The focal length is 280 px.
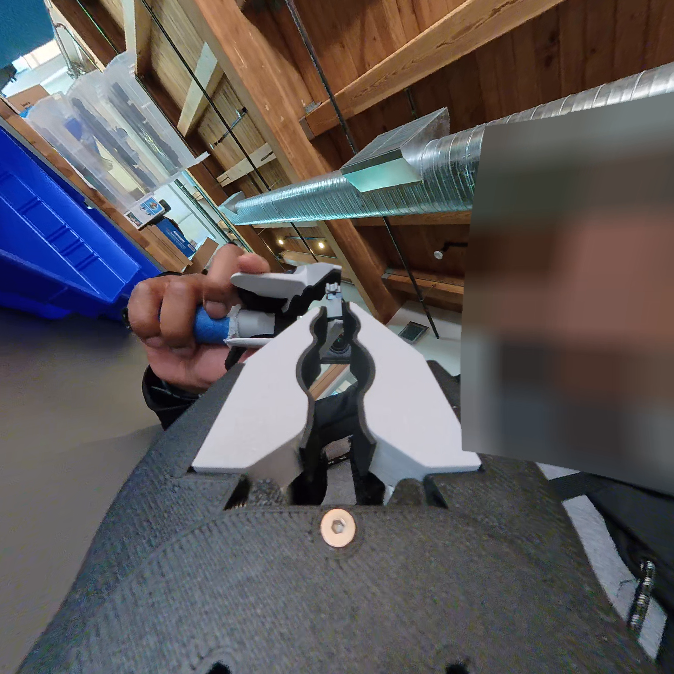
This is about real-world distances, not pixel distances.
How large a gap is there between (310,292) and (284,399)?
0.120m

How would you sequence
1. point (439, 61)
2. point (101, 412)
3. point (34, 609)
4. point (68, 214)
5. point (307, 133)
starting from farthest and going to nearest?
point (307, 133) → point (439, 61) → point (68, 214) → point (101, 412) → point (34, 609)

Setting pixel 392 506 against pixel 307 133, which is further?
pixel 307 133

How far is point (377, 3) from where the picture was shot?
220.8 cm

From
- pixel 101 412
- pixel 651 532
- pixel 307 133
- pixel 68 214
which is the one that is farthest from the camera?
pixel 307 133

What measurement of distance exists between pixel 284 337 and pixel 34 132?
160.9cm

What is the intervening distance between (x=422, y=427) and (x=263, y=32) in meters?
4.418

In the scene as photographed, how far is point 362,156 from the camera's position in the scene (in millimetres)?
2104

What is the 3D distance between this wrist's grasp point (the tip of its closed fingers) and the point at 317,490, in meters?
0.178

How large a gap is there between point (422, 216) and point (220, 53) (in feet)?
8.853

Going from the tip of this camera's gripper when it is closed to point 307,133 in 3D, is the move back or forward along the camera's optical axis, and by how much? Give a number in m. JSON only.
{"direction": "forward", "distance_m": 3.286}

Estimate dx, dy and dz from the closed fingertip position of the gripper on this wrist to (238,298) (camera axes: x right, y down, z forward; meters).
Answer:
(-0.073, -0.013, 0.059)

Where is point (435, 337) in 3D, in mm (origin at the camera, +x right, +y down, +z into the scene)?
(1531, 14, 4414)

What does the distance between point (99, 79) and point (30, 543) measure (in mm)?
1766

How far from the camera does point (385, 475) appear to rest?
0.236 feet

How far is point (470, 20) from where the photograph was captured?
167.2 centimetres

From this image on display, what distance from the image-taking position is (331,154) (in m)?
3.734

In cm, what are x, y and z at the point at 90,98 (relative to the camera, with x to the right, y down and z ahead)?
(-101.3, -97.8, 116.1)

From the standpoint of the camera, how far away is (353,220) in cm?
410.6

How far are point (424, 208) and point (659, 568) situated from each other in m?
2.246

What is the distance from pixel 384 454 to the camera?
0.069 metres

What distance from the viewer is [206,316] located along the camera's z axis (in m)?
0.206

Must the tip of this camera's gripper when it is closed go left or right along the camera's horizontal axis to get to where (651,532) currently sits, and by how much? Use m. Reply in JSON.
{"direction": "right", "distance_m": 0.198}

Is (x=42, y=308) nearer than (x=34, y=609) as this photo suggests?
No

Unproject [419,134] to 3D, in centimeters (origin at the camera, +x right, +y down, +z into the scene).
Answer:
(51.8, -127.3, 177.9)

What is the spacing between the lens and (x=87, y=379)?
270 mm

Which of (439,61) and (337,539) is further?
(439,61)
